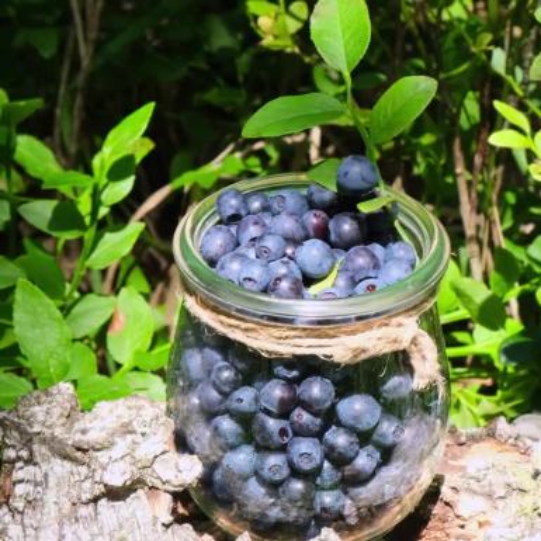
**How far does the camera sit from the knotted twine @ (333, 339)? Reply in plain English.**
Its depth is about 48.8cm.

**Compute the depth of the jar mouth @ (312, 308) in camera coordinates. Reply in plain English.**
About 48.3cm from the camera.

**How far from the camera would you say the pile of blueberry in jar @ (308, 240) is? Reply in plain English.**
Somewhere near 50.4cm.

